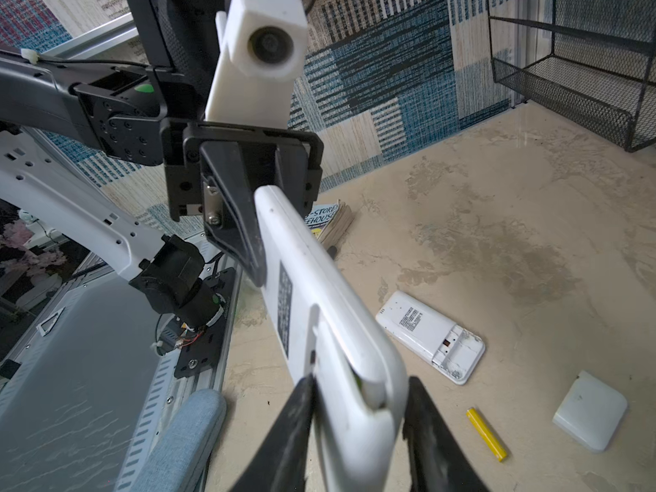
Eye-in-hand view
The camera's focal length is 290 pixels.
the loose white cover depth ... 24.4 cm
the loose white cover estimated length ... 5.4 cm
